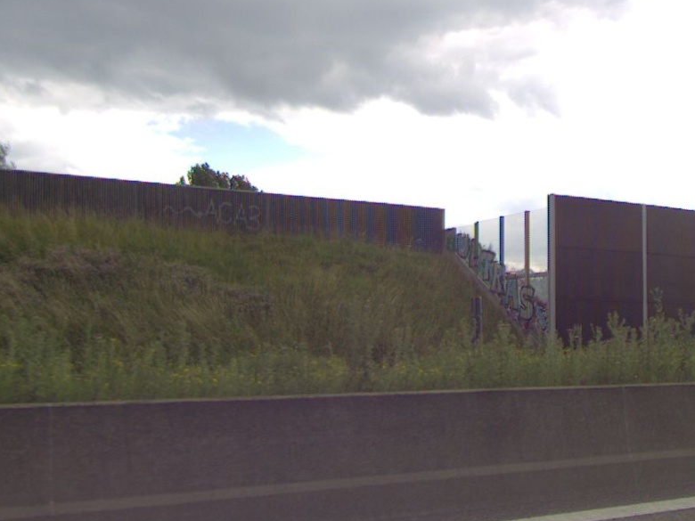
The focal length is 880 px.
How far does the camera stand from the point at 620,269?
35773 millimetres

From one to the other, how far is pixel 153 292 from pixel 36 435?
2718 centimetres

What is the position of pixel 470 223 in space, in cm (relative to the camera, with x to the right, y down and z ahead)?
(601, -174, 4241)

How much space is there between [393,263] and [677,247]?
12.6 meters

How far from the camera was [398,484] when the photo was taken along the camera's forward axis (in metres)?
6.69

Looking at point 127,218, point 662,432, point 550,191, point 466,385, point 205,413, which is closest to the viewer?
point 205,413

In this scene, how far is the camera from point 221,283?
34201 mm

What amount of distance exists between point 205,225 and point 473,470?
1277 inches

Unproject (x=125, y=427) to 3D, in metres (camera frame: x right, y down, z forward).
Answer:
(-1.46, 1.06, 5.86)

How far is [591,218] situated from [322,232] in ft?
42.0

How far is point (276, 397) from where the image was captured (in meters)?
6.40

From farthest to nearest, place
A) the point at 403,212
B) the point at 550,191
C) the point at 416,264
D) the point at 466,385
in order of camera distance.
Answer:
the point at 403,212 > the point at 416,264 > the point at 550,191 > the point at 466,385

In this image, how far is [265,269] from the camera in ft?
120

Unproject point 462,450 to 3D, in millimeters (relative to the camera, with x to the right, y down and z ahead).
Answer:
(941, 1482, 7018)

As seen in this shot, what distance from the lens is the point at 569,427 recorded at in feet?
24.8

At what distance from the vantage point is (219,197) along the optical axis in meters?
40.0

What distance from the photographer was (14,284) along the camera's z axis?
99.2ft

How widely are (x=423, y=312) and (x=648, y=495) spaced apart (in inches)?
1178

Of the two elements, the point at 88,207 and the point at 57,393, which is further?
the point at 88,207

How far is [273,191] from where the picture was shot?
1617 inches

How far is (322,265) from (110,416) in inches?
1254

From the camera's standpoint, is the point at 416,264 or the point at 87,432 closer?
the point at 87,432
